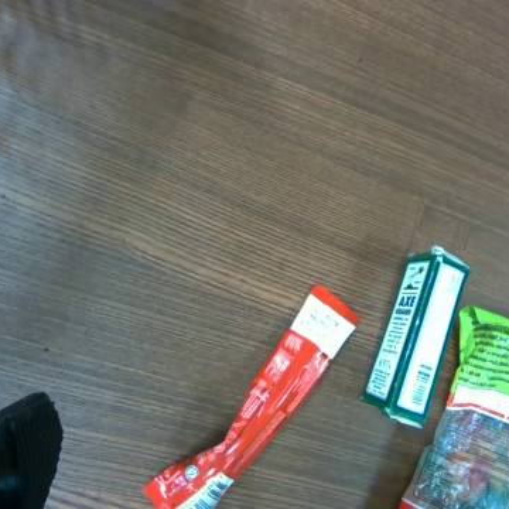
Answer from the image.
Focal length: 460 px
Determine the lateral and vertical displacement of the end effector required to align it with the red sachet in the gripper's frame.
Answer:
5.1 cm left, 13.9 cm down.
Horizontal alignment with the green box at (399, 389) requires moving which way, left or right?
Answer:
Right.
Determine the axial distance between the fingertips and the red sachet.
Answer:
About 8.9 cm.
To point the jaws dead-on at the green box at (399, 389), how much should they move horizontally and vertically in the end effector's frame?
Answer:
6.0 cm right, 10.2 cm down.
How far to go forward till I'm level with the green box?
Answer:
About 12.0 cm.
